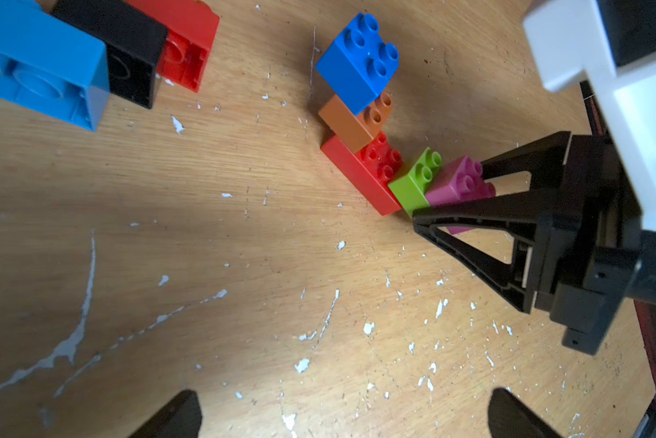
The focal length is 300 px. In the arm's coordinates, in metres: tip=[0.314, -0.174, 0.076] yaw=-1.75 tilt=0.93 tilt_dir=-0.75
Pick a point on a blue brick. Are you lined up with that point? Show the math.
Blue brick: at (358, 65)
Where the gripper would land, going straight down: (258, 375)
Error right in the picture ≈ 0.018 m
Error up in the picture ≈ 0.138 m
Picture right, in the arm's axes = (cos(yaw), sin(yaw)) = (cos(-1.75), sin(-1.75)) = (-0.178, -0.984)
Picture up, in the arm's axes = (-sin(yaw), cos(yaw)) = (0.984, -0.178)
Move = error right · picture right + error up · picture up = 0.018 · (-0.178, -0.984) + 0.138 · (0.984, -0.178) = (0.133, -0.042) m
Target = tip + move = (0.314, -0.174) + (0.133, -0.042) = (0.447, -0.216) m
Length of the move = √(0.133² + (-0.042)²) = 0.139 m
Lined up (within 0.02 m)? 0.139 ≥ 0.02, so no
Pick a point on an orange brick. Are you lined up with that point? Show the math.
Orange brick: at (355, 129)
Where the gripper would land, going straight down: (258, 375)
Error right in the picture ≈ 0.036 m
Error up in the picture ≈ 0.125 m
Picture right, in the arm's axes = (cos(yaw), sin(yaw)) = (cos(-1.75), sin(-1.75)) = (-0.178, -0.984)
Picture up, in the arm's axes = (-sin(yaw), cos(yaw)) = (0.984, -0.178)
Move = error right · picture right + error up · picture up = 0.036 · (-0.178, -0.984) + 0.125 · (0.984, -0.178) = (0.117, -0.058) m
Target = tip + move = (0.314, -0.174) + (0.117, -0.058) = (0.431, -0.232) m
Length of the move = √(0.117² + (-0.058)²) = 0.131 m
Lined up (within 0.02 m)? 0.131 ≥ 0.02, so no
